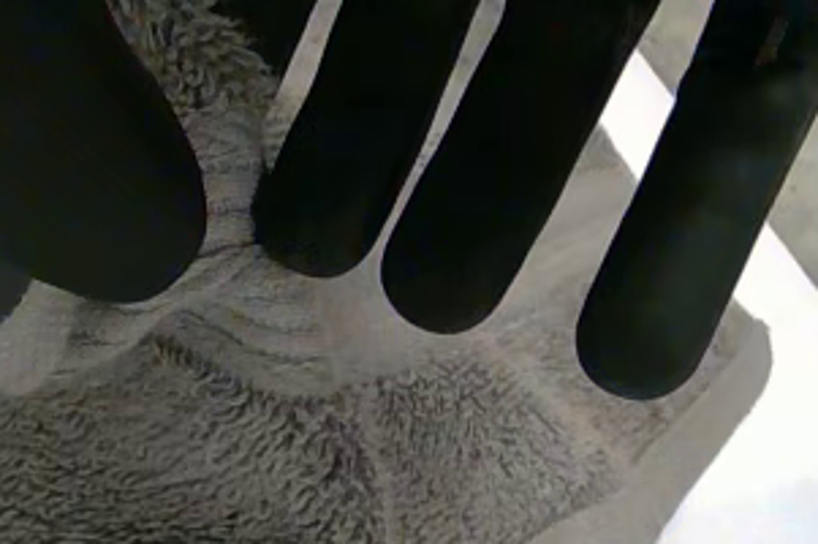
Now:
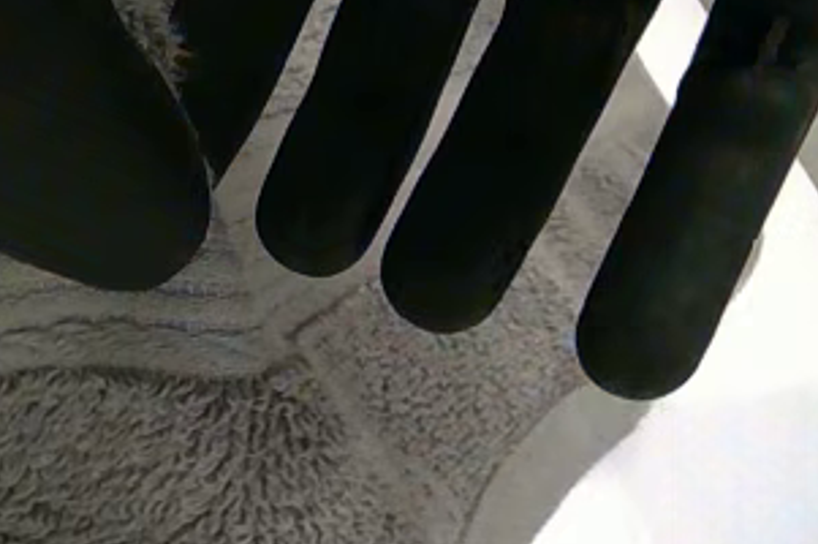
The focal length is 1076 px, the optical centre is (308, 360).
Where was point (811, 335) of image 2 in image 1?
[809, 419]
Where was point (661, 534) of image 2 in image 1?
out of view
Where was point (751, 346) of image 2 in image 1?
[752, 439]
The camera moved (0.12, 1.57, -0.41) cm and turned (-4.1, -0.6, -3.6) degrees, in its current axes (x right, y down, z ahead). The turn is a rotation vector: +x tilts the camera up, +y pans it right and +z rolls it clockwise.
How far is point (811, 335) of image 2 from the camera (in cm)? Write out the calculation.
In image 1: (809, 419)
Lens distortion: small
With the camera's turn undone = (809, 419) rotated by (4.1, 0.6, 3.6) degrees = (819, 374)
Disparity in y = 374 - 335 = 39 px
Pixels from centre = 374 - 360 = 14 px
Depth = (focal length * move down - pixels from centre * move ahead) / disparity = (1076 * 1.57 - 14 * (-0.41)) / 39 = (1689.32 - (-5.74)) / 39 = 1695.06 / 39 = 43.5 cm
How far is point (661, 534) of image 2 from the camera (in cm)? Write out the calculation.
In image 1: out of view, so can't triangulate
Depth by eye ~ 27.0 cm
